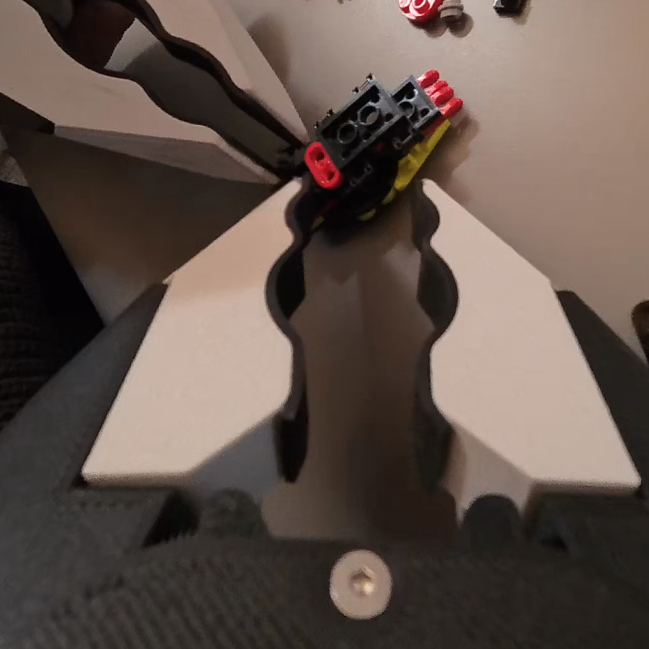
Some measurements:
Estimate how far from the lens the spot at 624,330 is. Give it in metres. 0.119
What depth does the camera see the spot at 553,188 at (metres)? 0.128
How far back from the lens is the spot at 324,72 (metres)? 0.173
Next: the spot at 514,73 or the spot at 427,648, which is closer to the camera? spot at 427,648
